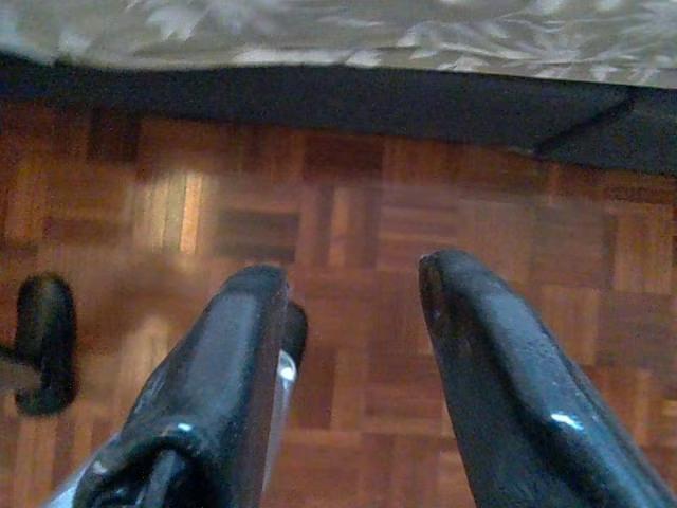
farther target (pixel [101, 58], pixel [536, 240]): pixel [536, 240]
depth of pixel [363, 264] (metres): 0.685
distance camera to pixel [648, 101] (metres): 0.458
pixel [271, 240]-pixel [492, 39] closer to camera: pixel [492, 39]
